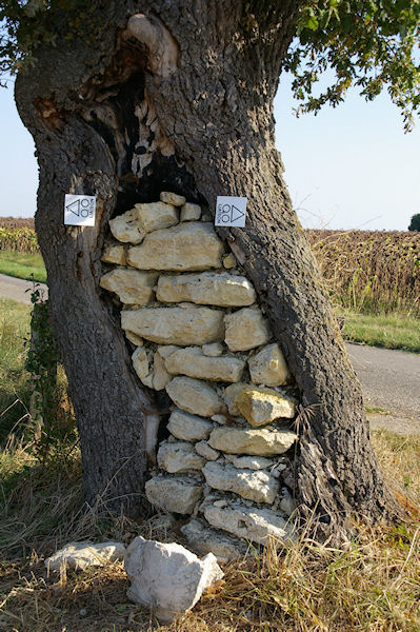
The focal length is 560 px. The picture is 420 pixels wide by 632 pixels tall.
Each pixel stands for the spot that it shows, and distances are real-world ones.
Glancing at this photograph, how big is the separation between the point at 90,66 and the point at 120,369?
1.68 meters

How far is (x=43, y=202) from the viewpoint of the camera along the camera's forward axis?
334cm

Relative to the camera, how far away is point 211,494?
3.03 m

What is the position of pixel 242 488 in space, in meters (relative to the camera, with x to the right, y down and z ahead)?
(0.17, 0.88, 2.89)

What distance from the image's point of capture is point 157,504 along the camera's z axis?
3.18 meters

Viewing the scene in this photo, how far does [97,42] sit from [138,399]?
1.97 metres

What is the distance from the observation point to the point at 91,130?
323 centimetres

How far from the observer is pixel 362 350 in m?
8.39

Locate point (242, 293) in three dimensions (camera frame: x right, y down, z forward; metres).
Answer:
(0.17, -0.12, 3.02)

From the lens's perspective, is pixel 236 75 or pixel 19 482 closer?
pixel 236 75

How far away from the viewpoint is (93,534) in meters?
3.15

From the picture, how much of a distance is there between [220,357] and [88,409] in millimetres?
897

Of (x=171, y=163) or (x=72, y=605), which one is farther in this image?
(x=171, y=163)

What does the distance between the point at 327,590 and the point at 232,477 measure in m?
0.69

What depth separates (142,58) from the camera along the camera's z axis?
9.94 ft

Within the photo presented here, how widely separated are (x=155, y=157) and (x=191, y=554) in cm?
211

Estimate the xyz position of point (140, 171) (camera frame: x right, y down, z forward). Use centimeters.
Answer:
(-40, -84, 327)

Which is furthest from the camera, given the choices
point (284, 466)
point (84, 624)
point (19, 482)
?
point (19, 482)

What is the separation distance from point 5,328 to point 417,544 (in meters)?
5.66

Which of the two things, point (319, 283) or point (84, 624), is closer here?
point (84, 624)

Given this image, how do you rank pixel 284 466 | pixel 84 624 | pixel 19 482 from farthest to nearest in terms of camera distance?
pixel 19 482, pixel 284 466, pixel 84 624

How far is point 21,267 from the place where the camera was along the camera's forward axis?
18.7 metres

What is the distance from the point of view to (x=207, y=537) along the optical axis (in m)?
2.93
